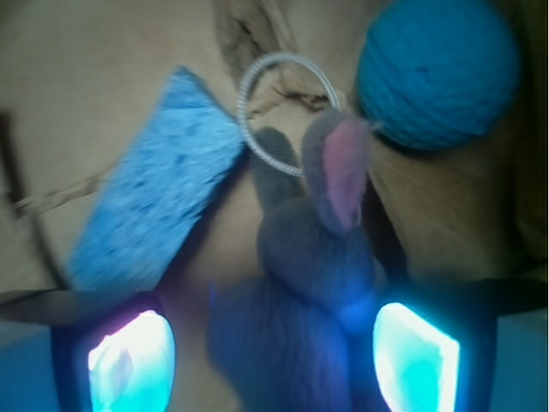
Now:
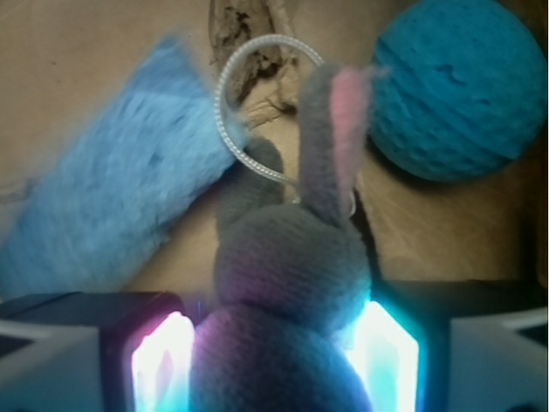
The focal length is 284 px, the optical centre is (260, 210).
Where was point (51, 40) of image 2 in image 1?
[84, 58]
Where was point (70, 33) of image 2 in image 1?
[99, 48]
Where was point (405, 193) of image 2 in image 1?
[398, 158]
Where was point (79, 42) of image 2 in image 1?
[109, 57]
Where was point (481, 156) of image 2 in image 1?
[453, 136]
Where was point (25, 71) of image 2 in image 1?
[69, 89]
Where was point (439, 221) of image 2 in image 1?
[427, 177]
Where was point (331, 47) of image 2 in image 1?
[330, 34]
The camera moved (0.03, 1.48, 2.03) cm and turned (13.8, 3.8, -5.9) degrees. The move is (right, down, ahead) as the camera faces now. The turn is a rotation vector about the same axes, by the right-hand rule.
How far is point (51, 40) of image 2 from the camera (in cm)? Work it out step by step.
Same point in image 1: (84, 58)
Lens distortion: too large to triangulate
Estimated depth ~ 7.5 cm
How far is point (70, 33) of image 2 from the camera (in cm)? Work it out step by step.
Same point in image 1: (99, 48)
Lens distortion: too large to triangulate
Estimated depth ~ 7.5 cm
